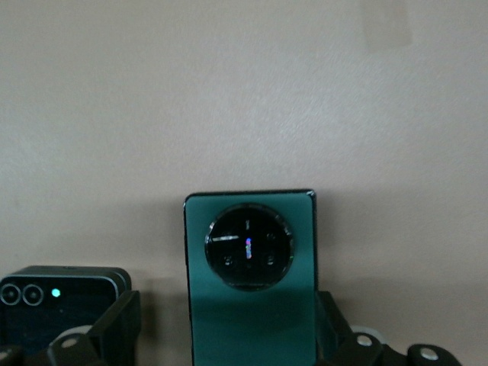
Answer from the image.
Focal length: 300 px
Of the green phone at (x=252, y=305) and the small black phone at (x=65, y=299), the fingers are closer to the green phone.
